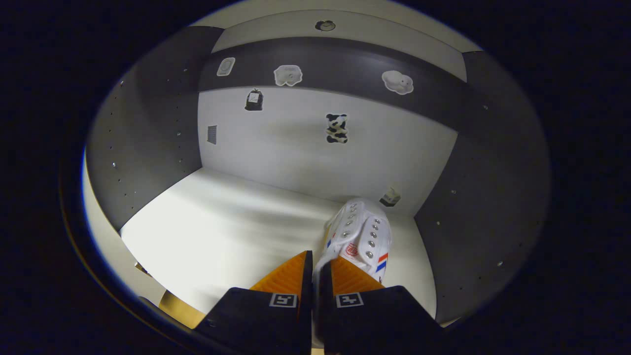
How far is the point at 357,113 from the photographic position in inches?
8.20

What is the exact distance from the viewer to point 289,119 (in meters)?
0.229

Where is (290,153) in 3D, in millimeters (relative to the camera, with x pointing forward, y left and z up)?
(259, 43, 53)

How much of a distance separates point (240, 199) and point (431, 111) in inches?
13.85

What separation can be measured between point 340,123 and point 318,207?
15.7cm

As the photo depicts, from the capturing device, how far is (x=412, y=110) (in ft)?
0.609

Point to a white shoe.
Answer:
(362, 236)

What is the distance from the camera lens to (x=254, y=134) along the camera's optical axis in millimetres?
251

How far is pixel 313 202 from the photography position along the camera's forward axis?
0.893 ft

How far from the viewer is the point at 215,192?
24.5cm

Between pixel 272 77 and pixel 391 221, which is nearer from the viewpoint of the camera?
pixel 272 77

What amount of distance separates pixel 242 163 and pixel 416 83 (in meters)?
0.349

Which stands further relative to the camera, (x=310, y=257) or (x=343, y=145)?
(x=343, y=145)

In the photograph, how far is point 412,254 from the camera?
182 mm

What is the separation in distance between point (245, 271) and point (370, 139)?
0.854ft

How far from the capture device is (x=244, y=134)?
253mm

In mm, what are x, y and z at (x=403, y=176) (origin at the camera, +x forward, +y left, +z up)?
(240, -149, 9)

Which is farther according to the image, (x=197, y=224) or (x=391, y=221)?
(x=391, y=221)
